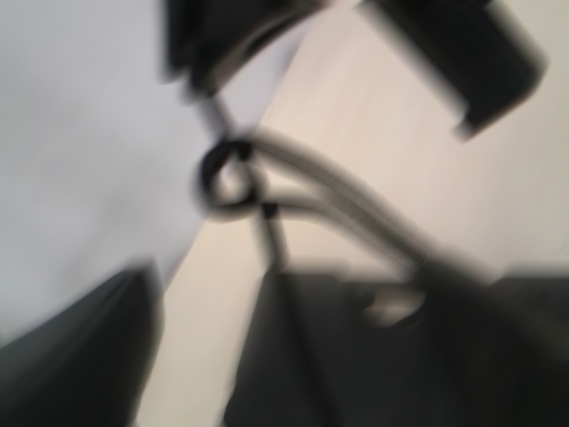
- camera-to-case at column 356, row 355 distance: 30.8 cm
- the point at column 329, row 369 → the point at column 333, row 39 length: 54.5 cm
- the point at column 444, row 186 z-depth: 42.5 cm
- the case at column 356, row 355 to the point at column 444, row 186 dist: 19.8 cm
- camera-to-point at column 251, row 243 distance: 52.5 cm
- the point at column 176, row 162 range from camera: 56.5 cm
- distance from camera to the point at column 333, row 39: 70.7 cm
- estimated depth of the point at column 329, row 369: 31.2 cm
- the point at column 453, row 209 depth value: 40.6 cm
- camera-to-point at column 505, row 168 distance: 40.3 cm
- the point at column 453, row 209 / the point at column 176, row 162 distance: 33.9 cm
